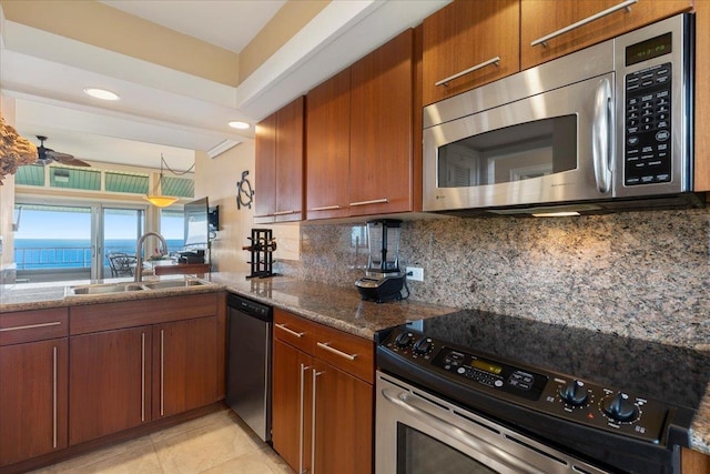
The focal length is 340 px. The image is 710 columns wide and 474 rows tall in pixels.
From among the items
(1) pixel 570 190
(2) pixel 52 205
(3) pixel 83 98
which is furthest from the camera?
(2) pixel 52 205

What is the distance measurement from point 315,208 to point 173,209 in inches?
276

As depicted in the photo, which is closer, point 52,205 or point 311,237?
point 311,237

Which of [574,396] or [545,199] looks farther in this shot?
[545,199]

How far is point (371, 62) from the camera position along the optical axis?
68.7 inches

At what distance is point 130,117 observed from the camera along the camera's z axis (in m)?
2.64

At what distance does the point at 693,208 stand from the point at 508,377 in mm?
841

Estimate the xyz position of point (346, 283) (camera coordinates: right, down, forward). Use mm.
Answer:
(-59, 330, 2430)

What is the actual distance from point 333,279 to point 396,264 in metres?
0.72

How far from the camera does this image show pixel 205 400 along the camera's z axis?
7.73 feet

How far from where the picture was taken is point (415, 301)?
1889 mm

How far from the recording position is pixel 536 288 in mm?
1447

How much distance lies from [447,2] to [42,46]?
2096mm

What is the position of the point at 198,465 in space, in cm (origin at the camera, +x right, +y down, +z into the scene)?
(-88, 127, 192)

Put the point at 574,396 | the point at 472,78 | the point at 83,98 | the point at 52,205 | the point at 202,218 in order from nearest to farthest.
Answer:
the point at 574,396
the point at 472,78
the point at 83,98
the point at 202,218
the point at 52,205

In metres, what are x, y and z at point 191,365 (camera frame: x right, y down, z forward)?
(-1.09, 0.86, 2.30)

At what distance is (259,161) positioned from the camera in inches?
108

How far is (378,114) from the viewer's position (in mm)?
1686

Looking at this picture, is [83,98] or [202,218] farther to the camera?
[202,218]

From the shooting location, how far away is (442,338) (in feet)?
3.91

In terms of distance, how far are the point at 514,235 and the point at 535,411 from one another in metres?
0.87

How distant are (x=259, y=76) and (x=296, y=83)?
30 centimetres

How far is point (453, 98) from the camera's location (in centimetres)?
135
